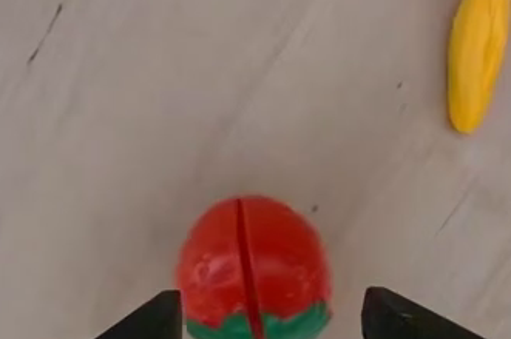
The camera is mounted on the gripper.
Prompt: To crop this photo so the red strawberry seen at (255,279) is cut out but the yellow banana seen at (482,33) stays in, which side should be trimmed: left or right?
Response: left

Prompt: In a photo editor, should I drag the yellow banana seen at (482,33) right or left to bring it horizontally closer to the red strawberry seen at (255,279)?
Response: left

